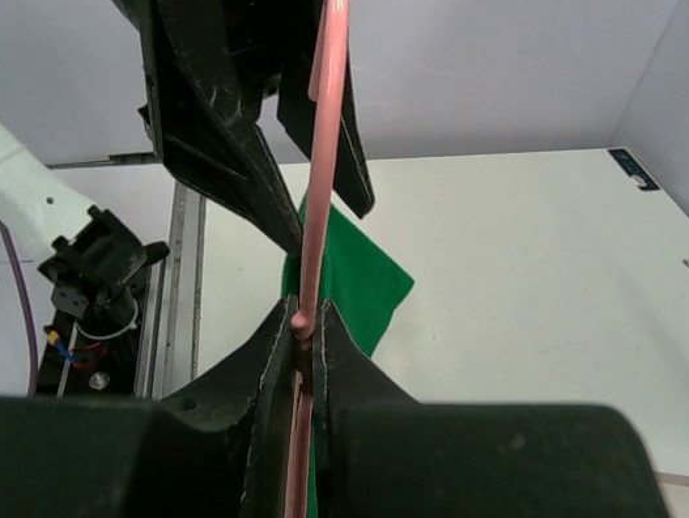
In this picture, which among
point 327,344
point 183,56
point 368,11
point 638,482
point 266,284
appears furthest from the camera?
point 368,11

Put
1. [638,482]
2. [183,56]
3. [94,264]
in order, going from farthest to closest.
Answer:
[94,264], [183,56], [638,482]

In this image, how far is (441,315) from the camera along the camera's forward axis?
612 mm

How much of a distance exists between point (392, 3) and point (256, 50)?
0.523 metres

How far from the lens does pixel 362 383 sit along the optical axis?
0.086m

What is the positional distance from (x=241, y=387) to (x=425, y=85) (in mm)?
763

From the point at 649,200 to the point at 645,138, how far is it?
12.2cm

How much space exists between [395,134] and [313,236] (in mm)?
740

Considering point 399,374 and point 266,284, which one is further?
point 266,284

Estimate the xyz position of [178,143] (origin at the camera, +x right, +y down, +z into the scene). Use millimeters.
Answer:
(-75, -52, 227)

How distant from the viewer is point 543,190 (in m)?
0.791

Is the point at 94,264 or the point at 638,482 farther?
the point at 94,264

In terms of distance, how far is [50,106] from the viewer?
0.701 m

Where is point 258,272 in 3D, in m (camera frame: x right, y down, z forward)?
(-0.109, 0.017, 0.644)

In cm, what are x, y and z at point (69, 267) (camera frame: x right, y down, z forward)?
(-24.9, 0.8, 45.4)

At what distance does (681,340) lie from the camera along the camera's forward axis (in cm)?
60.6

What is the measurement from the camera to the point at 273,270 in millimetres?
649

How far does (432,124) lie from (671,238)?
384 mm

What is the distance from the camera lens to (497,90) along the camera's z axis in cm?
80.2

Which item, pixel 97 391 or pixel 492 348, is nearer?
pixel 97 391

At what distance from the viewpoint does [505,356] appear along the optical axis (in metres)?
0.578

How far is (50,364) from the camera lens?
1.733 ft

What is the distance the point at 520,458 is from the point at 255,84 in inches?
9.46
